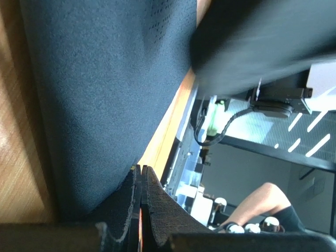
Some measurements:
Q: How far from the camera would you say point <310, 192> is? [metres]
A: 4.287 m
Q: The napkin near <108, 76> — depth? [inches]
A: 3.1 in
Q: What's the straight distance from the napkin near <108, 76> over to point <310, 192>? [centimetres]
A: 479.0 cm
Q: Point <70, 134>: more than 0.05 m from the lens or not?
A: yes
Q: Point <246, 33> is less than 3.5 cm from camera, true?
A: no
